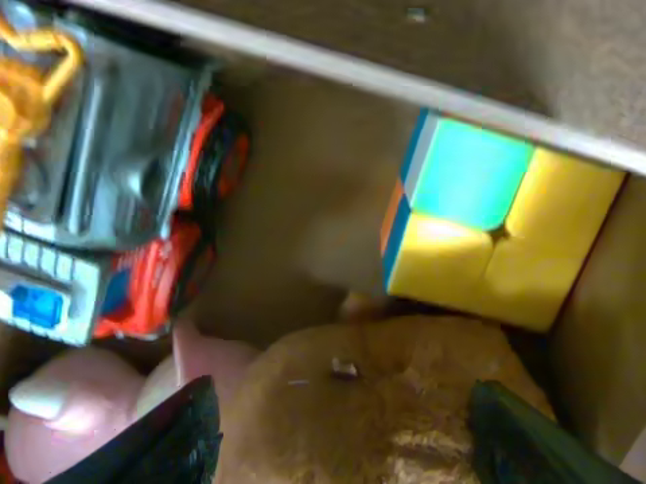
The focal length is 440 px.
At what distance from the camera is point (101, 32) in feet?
0.295

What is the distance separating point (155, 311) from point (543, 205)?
0.120 metres

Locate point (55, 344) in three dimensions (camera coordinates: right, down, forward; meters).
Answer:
(-0.112, 0.043, 0.189)

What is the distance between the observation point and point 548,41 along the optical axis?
0.473ft

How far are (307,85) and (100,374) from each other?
0.132 metres

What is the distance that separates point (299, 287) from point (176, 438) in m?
0.106

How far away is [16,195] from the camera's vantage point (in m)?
0.098

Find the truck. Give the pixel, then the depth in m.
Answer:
(69, 202), 0.103 m

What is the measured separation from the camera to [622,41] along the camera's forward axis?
14.2cm

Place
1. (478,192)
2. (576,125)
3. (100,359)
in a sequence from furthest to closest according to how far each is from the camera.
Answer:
1. (100,359)
2. (576,125)
3. (478,192)

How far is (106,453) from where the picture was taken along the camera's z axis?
63mm

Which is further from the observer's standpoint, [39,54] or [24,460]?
[24,460]

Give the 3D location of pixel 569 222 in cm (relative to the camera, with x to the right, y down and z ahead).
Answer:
(6.4, -0.5, 11.0)

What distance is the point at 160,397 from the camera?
157mm

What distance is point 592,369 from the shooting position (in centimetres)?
10.1

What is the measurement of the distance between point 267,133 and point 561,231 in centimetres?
10.4

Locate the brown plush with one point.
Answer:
(393,391)

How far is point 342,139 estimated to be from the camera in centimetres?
16.0

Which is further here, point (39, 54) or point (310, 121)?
point (310, 121)
